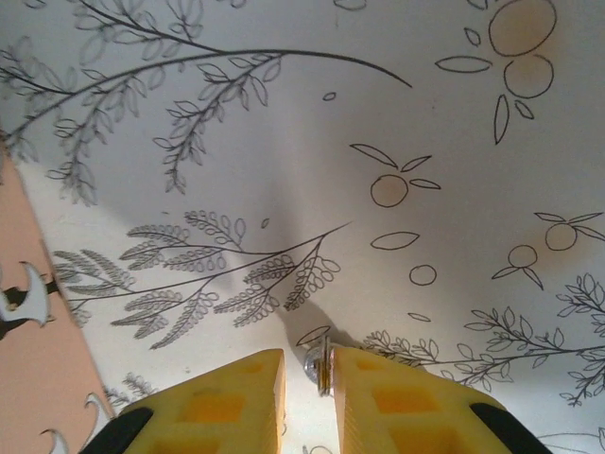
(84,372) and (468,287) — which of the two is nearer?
(468,287)

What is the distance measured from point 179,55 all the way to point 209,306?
6.5cm

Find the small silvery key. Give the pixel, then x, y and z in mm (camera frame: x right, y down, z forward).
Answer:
(322, 364), at (5, 37, 100)

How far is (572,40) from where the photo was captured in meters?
0.07

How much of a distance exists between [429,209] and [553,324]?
42 millimetres

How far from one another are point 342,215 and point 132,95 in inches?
2.37

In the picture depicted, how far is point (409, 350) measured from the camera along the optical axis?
96 millimetres

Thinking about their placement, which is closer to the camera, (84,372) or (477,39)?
(477,39)

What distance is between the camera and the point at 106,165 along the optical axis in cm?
9.7

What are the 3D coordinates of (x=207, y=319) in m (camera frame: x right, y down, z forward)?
(-0.027, 0.026, 0.104)

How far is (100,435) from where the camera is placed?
0.186 feet

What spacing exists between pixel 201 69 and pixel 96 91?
2.9 cm

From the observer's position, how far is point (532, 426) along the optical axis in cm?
9.6

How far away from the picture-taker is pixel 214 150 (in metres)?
0.09

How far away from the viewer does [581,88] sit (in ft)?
0.25

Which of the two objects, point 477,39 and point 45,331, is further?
point 45,331

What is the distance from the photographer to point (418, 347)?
0.10 metres

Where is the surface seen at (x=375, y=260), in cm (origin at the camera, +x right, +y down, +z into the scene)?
(1.7, 0.8, 9.2)
